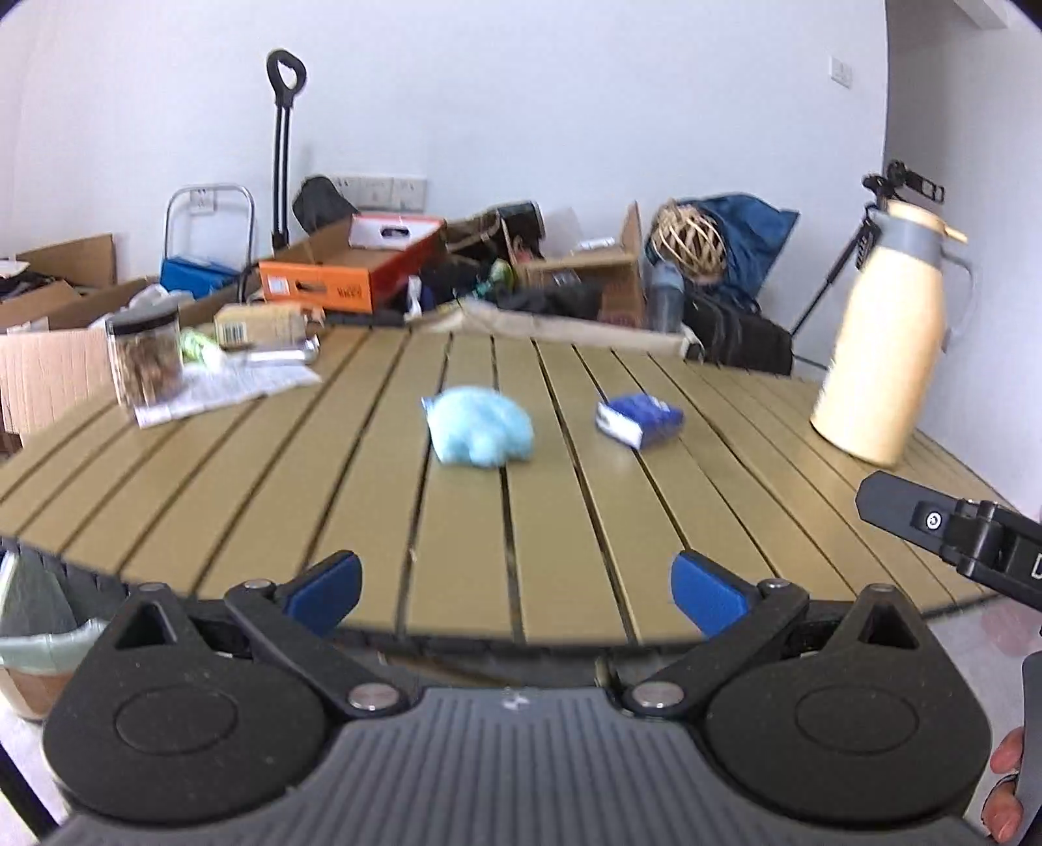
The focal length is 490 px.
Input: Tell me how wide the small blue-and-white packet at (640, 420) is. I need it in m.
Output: 0.078 m
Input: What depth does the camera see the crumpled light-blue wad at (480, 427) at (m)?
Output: 0.369 m
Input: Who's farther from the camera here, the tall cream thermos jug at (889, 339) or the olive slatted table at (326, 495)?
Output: the tall cream thermos jug
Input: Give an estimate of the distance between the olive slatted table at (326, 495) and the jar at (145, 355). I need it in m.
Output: 0.274 m
